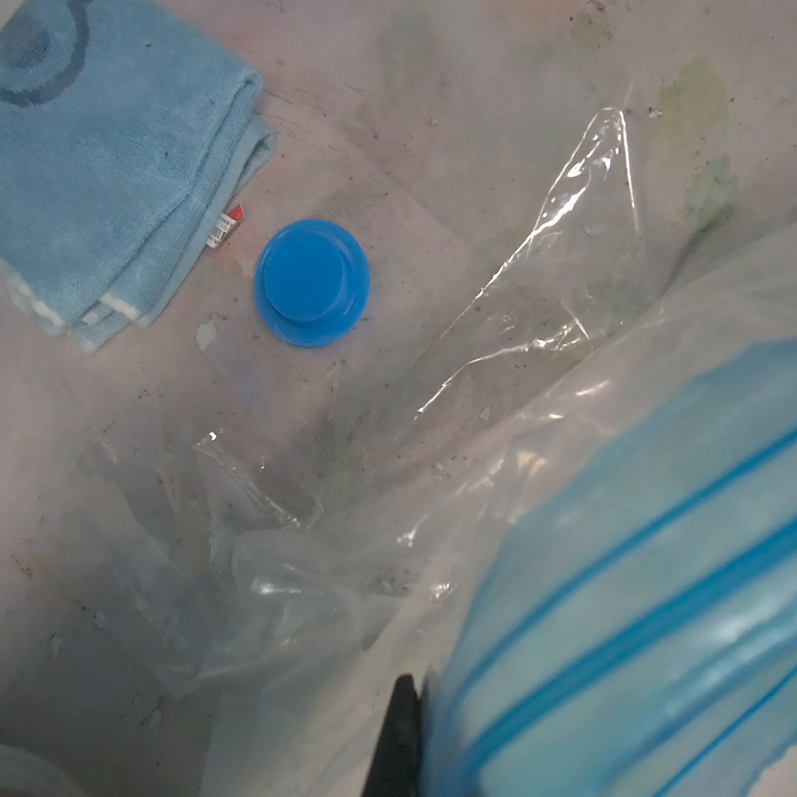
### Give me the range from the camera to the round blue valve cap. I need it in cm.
18.6 cm

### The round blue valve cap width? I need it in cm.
4.8 cm

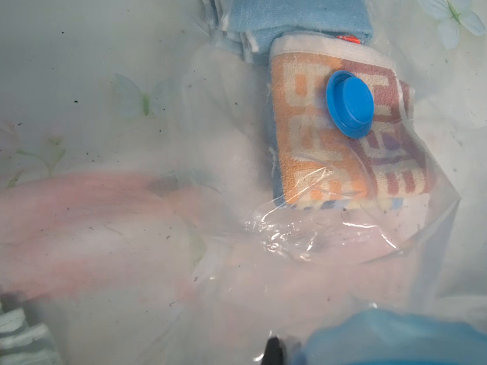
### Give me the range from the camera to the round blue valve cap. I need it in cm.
23.4 cm

